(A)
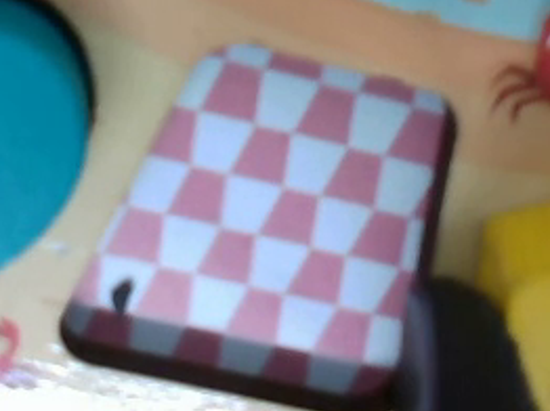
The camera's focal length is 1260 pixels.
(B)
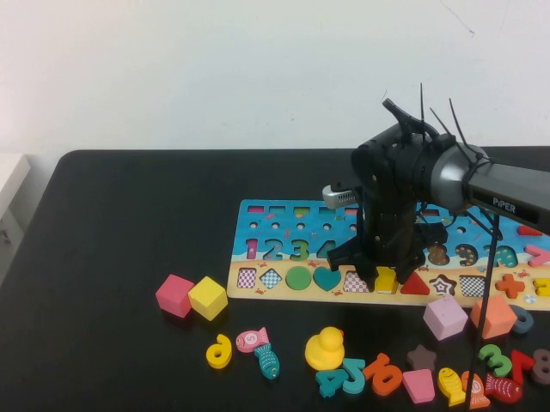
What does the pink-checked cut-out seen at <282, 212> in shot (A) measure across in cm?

2.8

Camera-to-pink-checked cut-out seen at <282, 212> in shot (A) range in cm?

11.2

